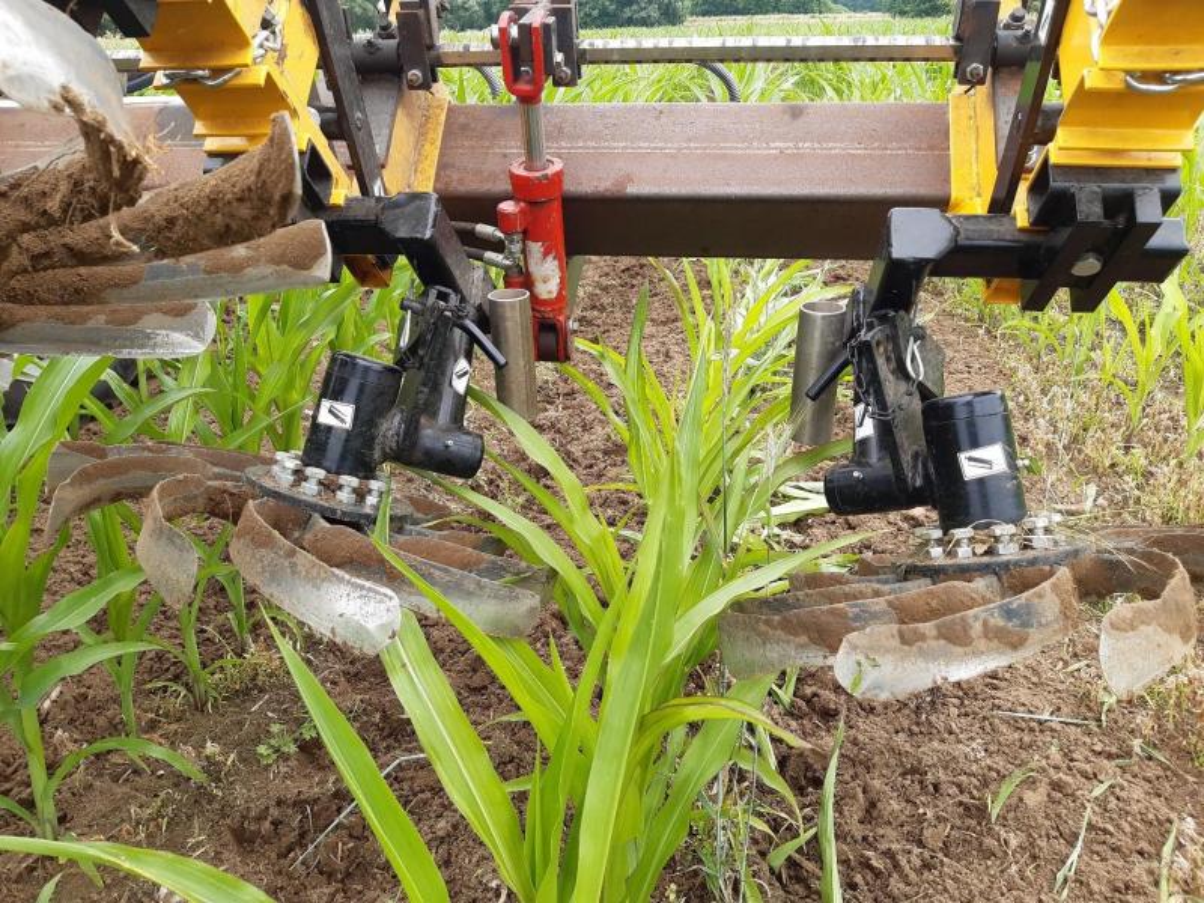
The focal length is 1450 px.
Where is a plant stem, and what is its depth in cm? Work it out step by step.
Pixel: (38, 774)
Edge pixels: (27, 708), (50, 839)
Apparent size = √((50 - 27)² + (839 - 708)²) = 133 px
Real size ≈ 10.0 cm
Depth = focal length · real size / apparent size = 1450 · 10.0 / 133 = 109.0 cm
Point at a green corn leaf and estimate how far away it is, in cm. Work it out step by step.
Pixel: (501, 659)
Edge pixels: (373, 538), (563, 720)
Apparent size = √((563 - 373)² + (720 - 538)²) = 263 px
Real size ≈ 17.0 cm
Depth = focal length · real size / apparent size = 1450 · 17.0 / 263 = 93.7 cm
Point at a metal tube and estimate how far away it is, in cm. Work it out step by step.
Pixel: (813, 364)
Edge pixels: (807, 444), (825, 300)
Apparent size = √((825 - 807)² + (444 - 300)²) = 145 px
Real size ≈ 11.9 cm
Depth = focal length · real size / apparent size = 1450 · 11.9 / 145 = 119.0 cm
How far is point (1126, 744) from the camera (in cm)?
120.3
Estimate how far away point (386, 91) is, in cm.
123.8
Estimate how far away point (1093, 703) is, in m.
1.241
